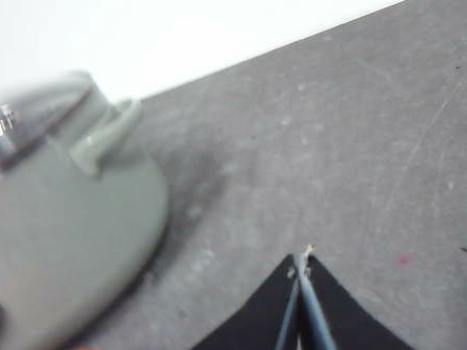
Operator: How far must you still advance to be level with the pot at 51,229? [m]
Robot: Something like 0.161 m.
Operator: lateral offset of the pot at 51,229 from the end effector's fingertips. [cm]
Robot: I'd say 16.1 cm to the left.
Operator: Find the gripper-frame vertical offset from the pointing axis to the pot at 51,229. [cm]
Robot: Move the gripper 7.3 cm down.
